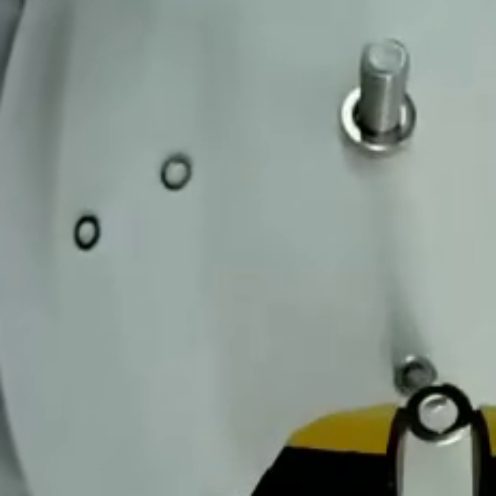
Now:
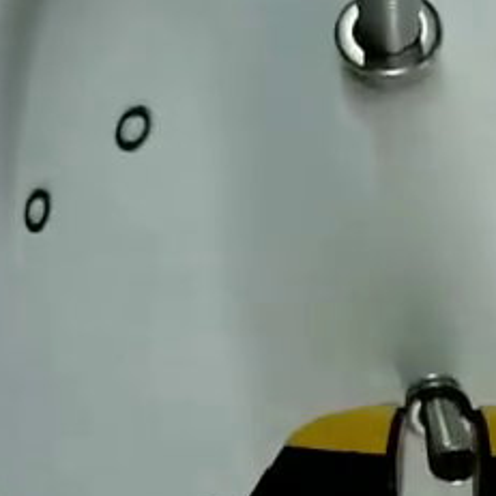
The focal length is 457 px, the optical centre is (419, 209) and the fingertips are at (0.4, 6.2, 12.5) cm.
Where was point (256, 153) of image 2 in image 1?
[278, 200]
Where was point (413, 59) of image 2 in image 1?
[395, 138]
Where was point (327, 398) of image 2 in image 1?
[326, 401]
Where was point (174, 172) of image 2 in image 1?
[212, 211]
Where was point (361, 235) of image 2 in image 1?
[359, 266]
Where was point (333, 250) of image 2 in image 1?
[339, 277]
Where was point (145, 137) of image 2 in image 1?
[186, 181]
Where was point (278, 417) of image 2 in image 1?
[282, 418]
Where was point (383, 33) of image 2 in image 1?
[375, 118]
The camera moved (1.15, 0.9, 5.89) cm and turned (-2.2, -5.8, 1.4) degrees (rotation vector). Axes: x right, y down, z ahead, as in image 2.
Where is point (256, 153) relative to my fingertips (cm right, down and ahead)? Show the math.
Match in image 1: (278, 200)
Lens distortion: small
With the camera's turn undone = (278, 200) rotated by (2.2, 5.8, -1.4) degrees = (327, 186)
Parallax in x = 327 - 256 = 71 px
Pixels from centre = 327 - 419 = -92 px
Depth = (focal length × move right - pixels from centre × move ahead) / parallax = (457 × 1.15 - (-92) × 5.89) / 71 = (525.55 - (-541.88)) / 71 = 1067.43 / 71 = 15.0 cm
Right of the camera ≈ -5.7 cm
Down from the camera ≈ -1.9 cm
From the fingertips = (right, down, depth) - fingertips = (-5.7, -1.9, 15.0) - (0.4, 6.2, 12.5) = (-6.1, -8.1, 2.5) cm
Is that point where the fingertips would close? no
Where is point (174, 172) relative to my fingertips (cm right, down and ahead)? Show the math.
Match in image 1: (212, 211)
Lens distortion: noticeable, but triangulation still works here
With the camera's turn undone = (212, 211) rotated by (2.2, 5.8, -1.4) degrees = (265, 198)
Parallax in x = 265 - 174 = 91 px
Pixels from centre = 265 - 419 = -154 px
Depth = (focal length × move right - pixels from centre × move ahead) / parallax = (457 × 1.15 - (-154) × 5.89) / 91 = (525.55 - (-907.06)) / 91 = 1432.61 / 91 = 15.7 cm
Right of the camera ≈ -9.4 cm
Down from the camera ≈ -1.4 cm
From the fingertips = (right, down, depth) - fingertips = (-9.4, -1.4, 15.7) - (0.4, 6.2, 12.5) = (-9.8, -7.6, 3.2) cm
Is that point where the fingertips would close? no
